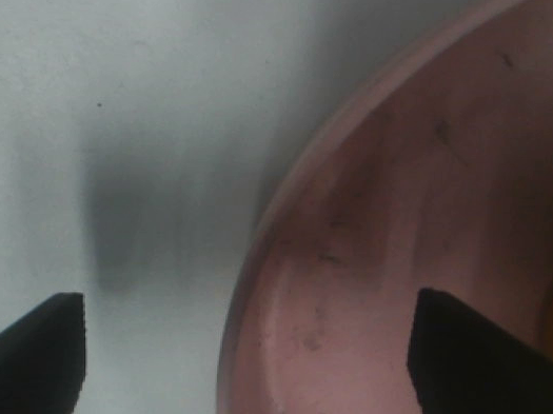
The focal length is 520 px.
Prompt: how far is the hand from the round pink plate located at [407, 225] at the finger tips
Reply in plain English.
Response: The fingertips are 0.043 metres from the round pink plate located at [407, 225].

